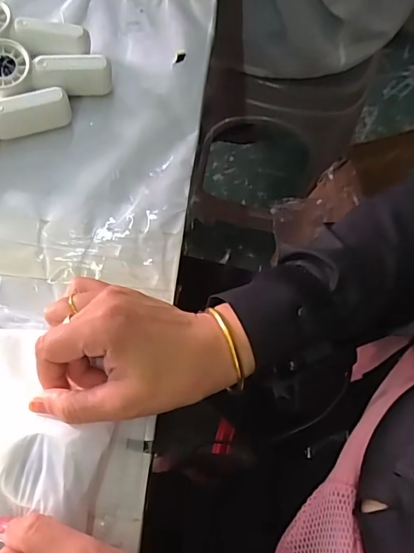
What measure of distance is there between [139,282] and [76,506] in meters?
0.168

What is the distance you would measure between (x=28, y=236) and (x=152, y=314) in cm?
13.8

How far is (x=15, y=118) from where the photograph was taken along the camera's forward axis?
372 mm

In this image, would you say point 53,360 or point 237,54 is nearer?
point 53,360

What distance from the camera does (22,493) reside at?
258 millimetres

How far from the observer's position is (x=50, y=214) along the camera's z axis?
367mm

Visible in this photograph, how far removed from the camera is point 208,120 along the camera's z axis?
34.11 inches

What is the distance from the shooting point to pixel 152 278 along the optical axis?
0.361 meters

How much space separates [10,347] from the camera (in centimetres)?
31.9

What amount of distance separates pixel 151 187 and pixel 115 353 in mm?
164

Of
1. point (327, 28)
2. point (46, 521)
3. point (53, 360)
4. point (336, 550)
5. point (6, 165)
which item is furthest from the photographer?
point (327, 28)

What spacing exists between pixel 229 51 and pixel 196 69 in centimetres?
33.2

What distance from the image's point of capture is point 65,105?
38.1cm

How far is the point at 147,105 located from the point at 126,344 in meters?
0.236

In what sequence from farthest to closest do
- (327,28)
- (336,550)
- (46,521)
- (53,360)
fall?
(327,28), (336,550), (53,360), (46,521)

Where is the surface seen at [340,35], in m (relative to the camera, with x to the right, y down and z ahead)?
(0.161, -0.301, 0.666)

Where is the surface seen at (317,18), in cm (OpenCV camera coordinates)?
(13.4, -32.6, 67.0)

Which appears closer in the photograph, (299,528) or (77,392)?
(77,392)

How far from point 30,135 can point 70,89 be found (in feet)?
0.168

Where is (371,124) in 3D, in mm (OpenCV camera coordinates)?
(416, -388, 1360)

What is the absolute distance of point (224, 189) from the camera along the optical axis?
125.6cm

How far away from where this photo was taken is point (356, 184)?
0.755 meters

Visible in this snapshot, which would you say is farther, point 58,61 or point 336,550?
point 58,61
